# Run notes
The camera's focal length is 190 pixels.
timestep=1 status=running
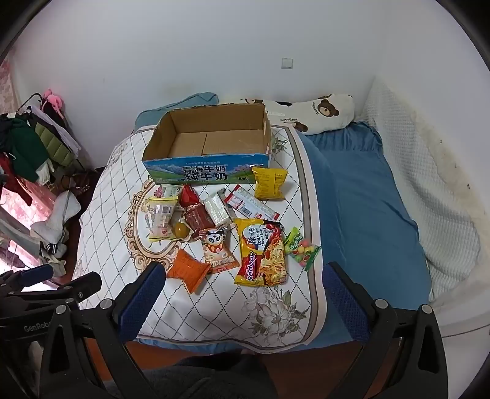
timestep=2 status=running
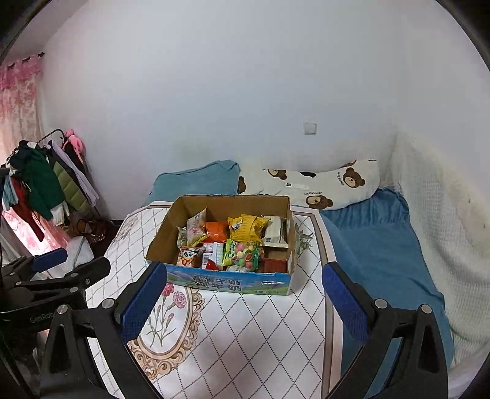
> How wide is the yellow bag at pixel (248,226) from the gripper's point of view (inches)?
3.0 inches
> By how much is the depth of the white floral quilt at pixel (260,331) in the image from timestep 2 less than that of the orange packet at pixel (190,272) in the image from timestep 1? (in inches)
2.7 inches
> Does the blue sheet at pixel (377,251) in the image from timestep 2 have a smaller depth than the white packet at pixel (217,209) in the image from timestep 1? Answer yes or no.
No
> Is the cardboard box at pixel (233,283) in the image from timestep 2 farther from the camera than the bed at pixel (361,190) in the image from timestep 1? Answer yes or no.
No
